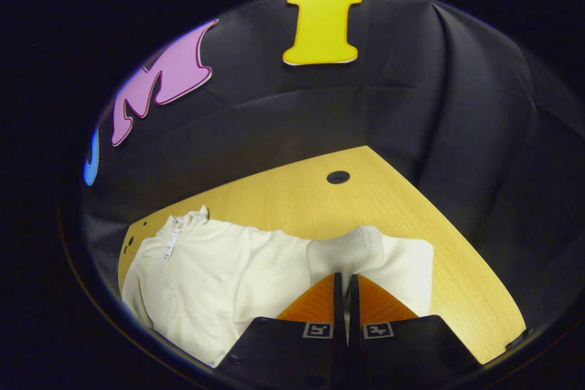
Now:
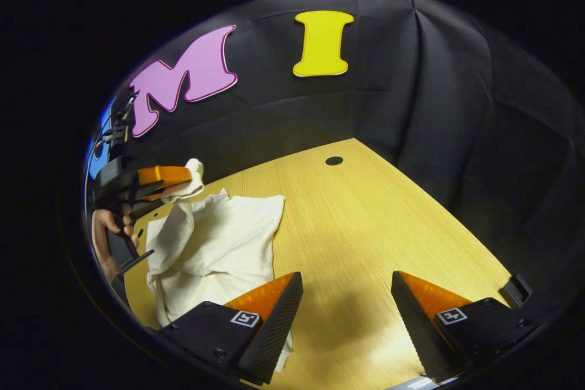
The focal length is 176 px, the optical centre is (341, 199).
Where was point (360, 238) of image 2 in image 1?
hidden
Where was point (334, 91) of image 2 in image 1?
[339, 84]
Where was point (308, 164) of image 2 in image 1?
[305, 181]
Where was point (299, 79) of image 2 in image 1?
[292, 70]
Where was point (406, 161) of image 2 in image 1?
[429, 177]
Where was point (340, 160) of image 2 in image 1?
[346, 176]
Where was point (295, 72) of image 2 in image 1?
[286, 60]
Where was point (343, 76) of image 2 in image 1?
[351, 66]
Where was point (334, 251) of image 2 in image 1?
hidden
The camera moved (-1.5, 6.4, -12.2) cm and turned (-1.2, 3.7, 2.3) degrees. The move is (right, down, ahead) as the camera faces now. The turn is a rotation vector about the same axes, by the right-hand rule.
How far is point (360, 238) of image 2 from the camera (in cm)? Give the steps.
Match in image 1: hidden, so can't triangulate
Depth ≈ 29.8 cm
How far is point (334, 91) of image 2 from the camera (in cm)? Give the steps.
Match in image 1: (339, 84)
Lens distortion: too large to triangulate
Depth ≈ 44.7 cm
